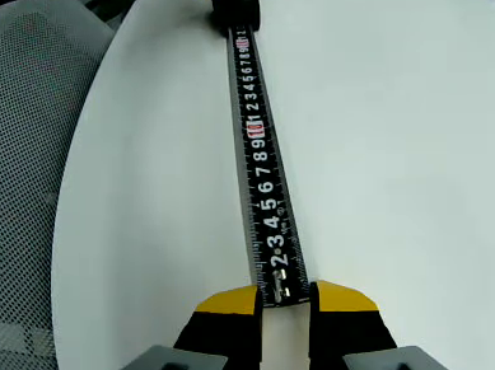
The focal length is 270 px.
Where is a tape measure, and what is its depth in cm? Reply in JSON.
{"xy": [281, 280], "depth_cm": 11.8}
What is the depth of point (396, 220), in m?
0.14
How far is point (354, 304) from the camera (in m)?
0.08
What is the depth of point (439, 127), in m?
0.17
